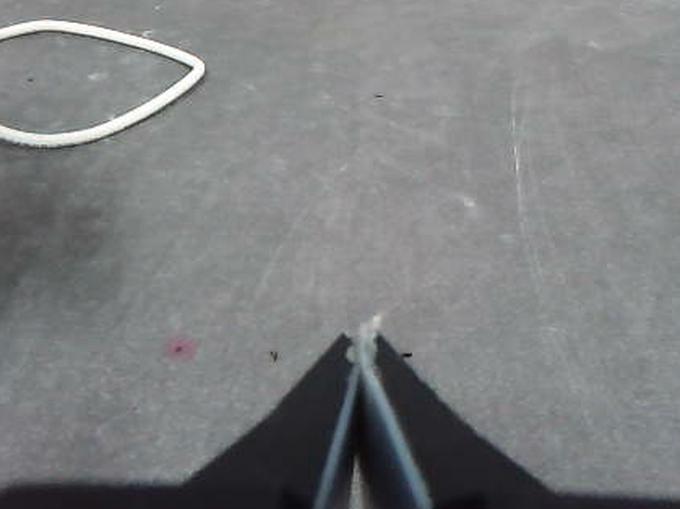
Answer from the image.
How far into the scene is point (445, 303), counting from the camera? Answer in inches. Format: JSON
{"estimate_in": 12.6}
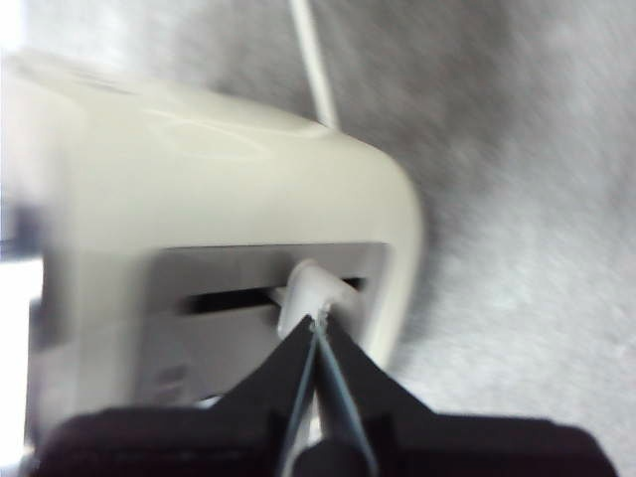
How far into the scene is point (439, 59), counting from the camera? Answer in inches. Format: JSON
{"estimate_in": 8.3}
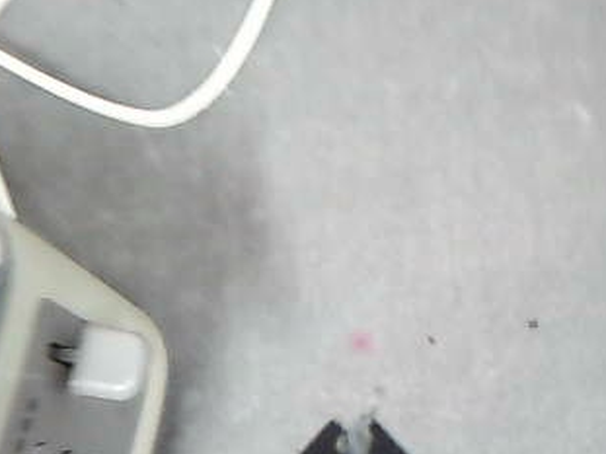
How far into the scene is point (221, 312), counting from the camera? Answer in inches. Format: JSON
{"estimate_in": 18.6}
